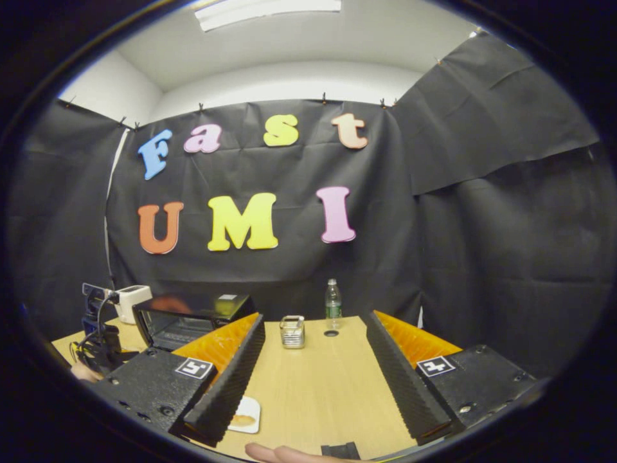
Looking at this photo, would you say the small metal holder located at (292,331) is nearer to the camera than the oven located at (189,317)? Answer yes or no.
No
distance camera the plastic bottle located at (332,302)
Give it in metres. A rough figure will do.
About 0.77 metres
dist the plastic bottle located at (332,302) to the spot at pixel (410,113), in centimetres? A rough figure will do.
About 123 centimetres
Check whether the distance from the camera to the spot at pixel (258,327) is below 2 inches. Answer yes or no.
No
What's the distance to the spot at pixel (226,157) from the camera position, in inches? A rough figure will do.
About 40 inches
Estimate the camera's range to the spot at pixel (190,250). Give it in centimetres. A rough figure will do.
About 93 centimetres
